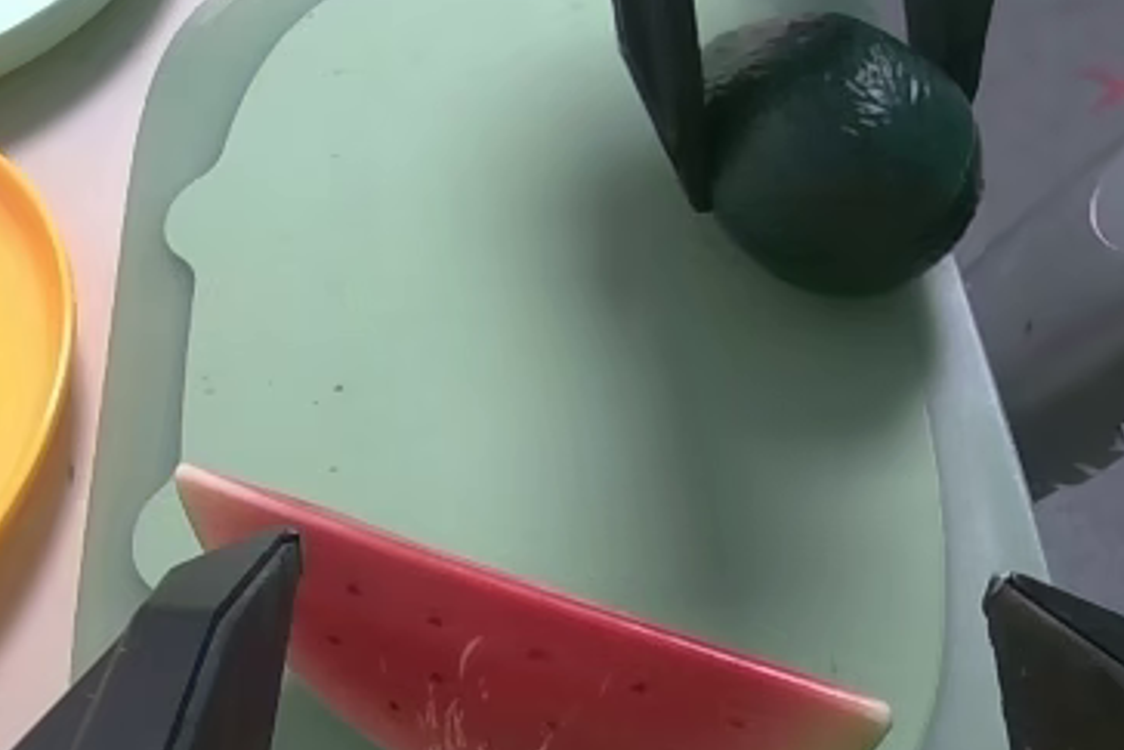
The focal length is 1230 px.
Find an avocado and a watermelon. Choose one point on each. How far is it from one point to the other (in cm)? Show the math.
Avocado: pixel (844, 140), depth ≈ 25.4 cm
Watermelon: pixel (578, 717), depth ≈ 18.4 cm
Gap in the image plane ≈ 12.4 cm
Depth gap = 25.4 - 18.4 = 7.0 cm
Distance = √(gap in the image plane² + depth gap²) = √(12.4² + 7.0²) = 14.2 cm
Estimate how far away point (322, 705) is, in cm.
23.7
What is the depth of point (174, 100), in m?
0.333
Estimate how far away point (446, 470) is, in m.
0.263
